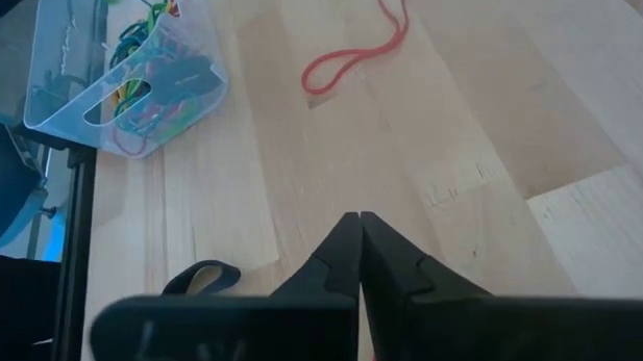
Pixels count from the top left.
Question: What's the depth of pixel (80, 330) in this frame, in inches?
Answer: The camera is 10.6 inches from pixel (80, 330).

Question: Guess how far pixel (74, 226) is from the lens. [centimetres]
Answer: 31.5 centimetres.

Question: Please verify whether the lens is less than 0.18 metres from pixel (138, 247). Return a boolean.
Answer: false

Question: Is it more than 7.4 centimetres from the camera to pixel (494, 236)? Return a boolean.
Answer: true

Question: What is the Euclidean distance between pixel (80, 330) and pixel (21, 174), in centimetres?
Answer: Just about 133.2 centimetres.

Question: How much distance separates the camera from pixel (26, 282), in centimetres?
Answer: The camera is 30.4 centimetres from pixel (26, 282).

